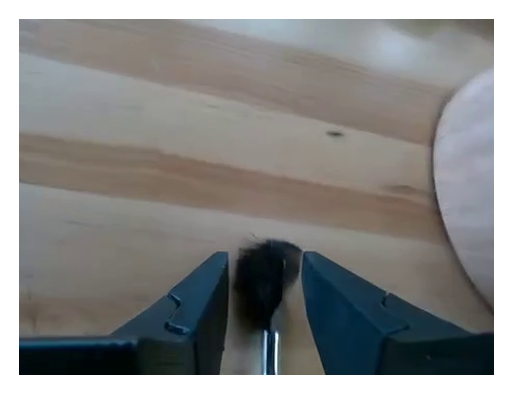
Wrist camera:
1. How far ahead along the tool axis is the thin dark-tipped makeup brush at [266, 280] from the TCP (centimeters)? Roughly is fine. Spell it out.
one centimetre
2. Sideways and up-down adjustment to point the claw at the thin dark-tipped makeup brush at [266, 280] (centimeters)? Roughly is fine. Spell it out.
left: zero centimetres, down: one centimetre
